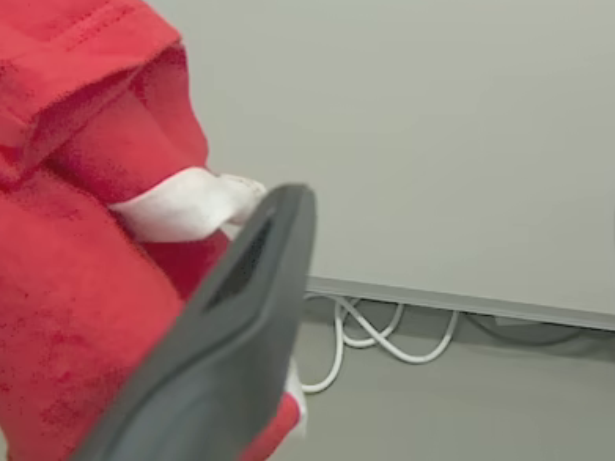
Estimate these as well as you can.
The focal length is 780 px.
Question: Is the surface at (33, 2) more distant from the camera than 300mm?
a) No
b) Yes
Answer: a

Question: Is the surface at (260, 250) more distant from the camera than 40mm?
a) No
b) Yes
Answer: b

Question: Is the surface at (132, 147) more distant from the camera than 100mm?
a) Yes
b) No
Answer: a

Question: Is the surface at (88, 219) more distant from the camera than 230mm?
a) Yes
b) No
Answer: b

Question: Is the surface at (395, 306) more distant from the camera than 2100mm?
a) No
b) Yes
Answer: a

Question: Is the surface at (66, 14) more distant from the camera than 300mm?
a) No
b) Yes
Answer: a

